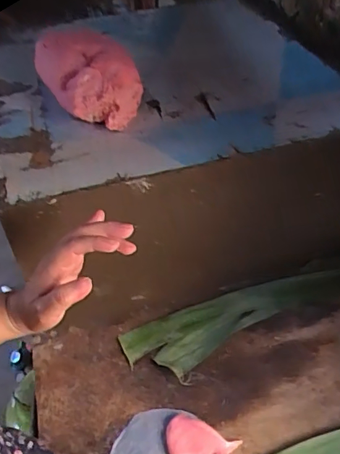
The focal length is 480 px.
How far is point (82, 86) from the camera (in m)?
0.64
